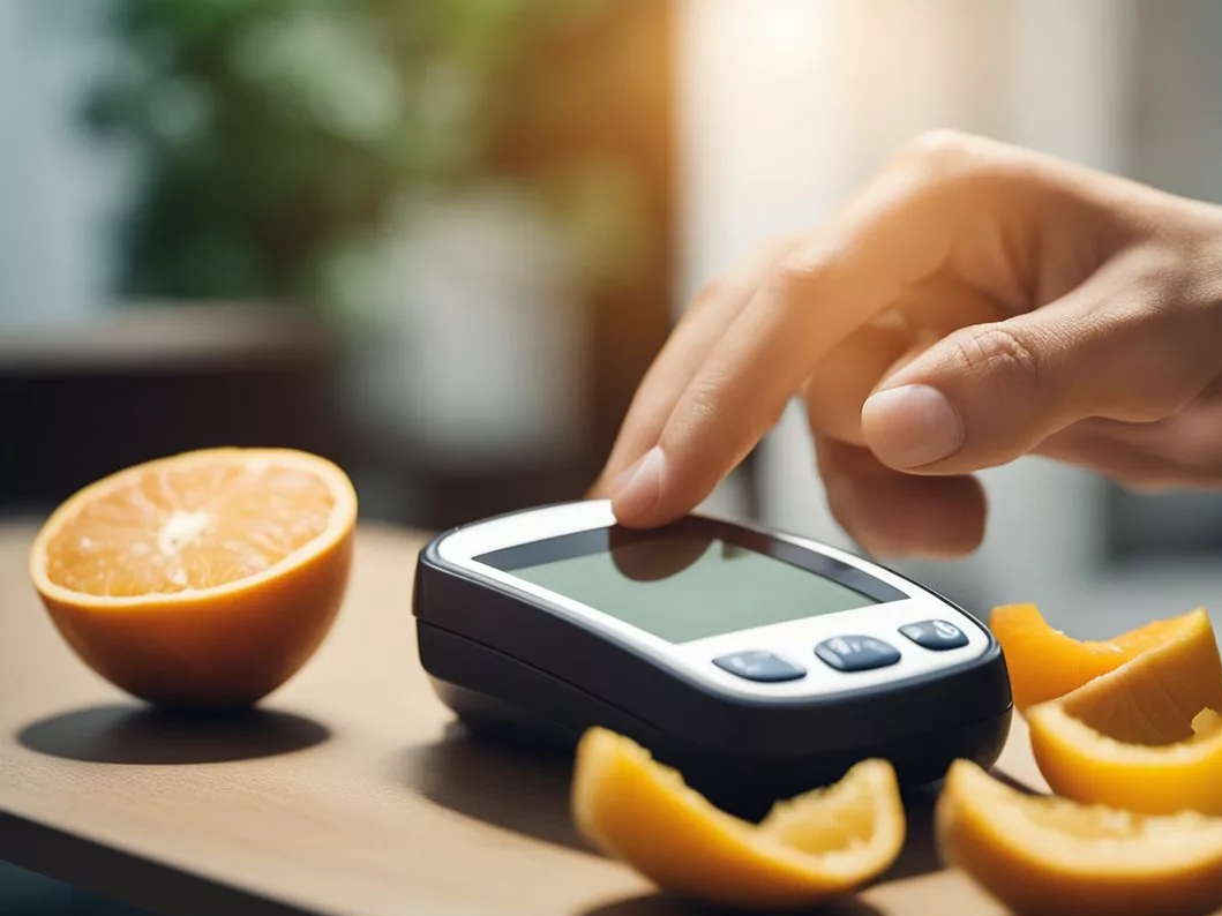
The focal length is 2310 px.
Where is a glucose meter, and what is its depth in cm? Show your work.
Location: (705, 647)
Opposite edges: (414, 597), (1007, 701)
Size in the image = √((1007 − 414)² + (701 − 597)²) = 602 px
Actual size ≈ 8.8 cm
Depth = focal length × actual size / size in the image = 2310 × 8.8 / 602 = 33.8 cm
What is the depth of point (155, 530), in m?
0.40
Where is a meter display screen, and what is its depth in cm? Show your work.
Location: (689, 579)
Opposite edges: (479, 558), (904, 597)
Size in the image = √((904 − 479)² + (597 − 558)²) = 427 px
Actual size ≈ 6.6 cm
Depth = focal length × actual size / size in the image = 2310 × 6.6 / 427 = 35.7 cm
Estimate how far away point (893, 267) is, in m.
0.44
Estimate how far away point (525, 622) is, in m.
0.34
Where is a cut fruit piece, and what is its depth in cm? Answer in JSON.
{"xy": [1096, 860], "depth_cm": 27.6}
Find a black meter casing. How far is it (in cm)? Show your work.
Location: (677, 711)
Opposite edges: (421, 647), (998, 752)
Size in the image = √((998 − 421)² + (752 − 647)²) = 586 px
Actual size ≈ 8.3 cm
Depth = focal length × actual size / size in the image = 2310 × 8.3 / 586 = 32.7 cm
